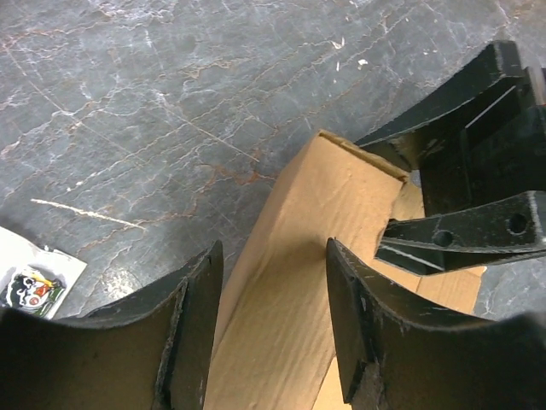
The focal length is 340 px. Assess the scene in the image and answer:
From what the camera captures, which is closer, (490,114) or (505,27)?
(490,114)

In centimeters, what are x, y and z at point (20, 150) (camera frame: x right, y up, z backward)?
(-15.7, 3.4, -20.2)

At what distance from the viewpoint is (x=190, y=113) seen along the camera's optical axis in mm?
231

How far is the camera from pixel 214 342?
14.4 centimetres

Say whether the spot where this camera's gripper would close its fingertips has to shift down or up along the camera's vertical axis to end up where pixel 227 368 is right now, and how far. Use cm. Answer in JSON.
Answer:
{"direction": "down", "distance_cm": 4.8}

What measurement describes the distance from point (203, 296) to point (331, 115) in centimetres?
19.3

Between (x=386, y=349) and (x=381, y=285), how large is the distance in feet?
0.090

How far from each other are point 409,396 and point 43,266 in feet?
0.689

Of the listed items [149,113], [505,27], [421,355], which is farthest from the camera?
[505,27]

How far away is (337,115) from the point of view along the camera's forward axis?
0.261m

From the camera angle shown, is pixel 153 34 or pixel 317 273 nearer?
pixel 317 273

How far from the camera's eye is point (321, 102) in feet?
0.848

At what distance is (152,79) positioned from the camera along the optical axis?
22.6 cm

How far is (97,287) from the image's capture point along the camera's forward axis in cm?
20.7

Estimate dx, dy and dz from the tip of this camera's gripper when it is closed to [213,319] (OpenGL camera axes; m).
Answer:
(-0.022, -0.023, 0.025)

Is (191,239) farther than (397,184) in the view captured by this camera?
Yes

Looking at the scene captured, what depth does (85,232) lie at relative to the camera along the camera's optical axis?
20.8cm

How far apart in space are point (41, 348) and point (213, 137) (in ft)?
0.675

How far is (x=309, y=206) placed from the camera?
15.3cm

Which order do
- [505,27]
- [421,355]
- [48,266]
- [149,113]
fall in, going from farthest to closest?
[505,27] → [149,113] → [48,266] → [421,355]

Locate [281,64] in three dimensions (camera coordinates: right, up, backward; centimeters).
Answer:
(0.2, 10.7, -25.2)

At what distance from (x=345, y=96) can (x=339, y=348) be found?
0.204 meters

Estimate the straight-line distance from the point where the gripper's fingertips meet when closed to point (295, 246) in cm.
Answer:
1.0

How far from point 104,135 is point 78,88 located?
0.112 ft

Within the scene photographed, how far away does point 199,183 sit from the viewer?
22.9 cm

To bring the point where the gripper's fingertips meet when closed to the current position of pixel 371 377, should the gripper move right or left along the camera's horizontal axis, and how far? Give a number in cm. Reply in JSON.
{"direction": "right", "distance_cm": 2.4}

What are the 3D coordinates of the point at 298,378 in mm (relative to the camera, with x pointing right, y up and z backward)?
(9, -74, -143)
